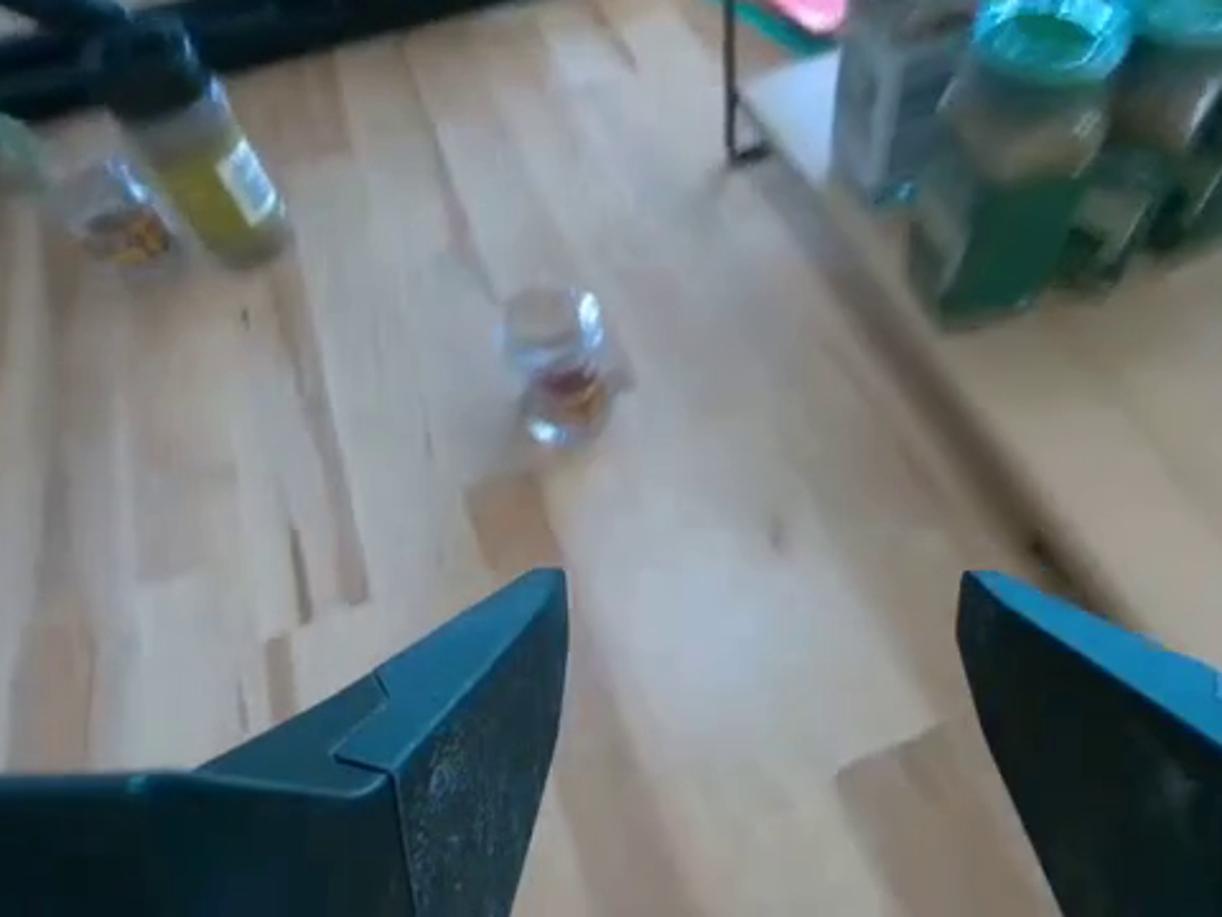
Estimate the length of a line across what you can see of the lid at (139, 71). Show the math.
Physical size ≈ 4.3 cm
Edges: (98, 93), (191, 46)
Size in the image = √((191 − 98)² + (93 − 46)²) = 104 px
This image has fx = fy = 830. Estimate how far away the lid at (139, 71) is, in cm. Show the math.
Depth = focal length × physical size ÷ size in the image = 830 × 4.3 ÷ 104 = 34.3 cm
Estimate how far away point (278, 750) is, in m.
0.061
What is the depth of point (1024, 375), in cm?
31.1
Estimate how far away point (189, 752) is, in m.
0.290
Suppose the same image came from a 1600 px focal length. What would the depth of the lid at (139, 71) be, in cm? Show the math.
Depth = focal length × physical size ÷ size in the image = 1600 × 4.3 ÷ 104 = 66.2 cm
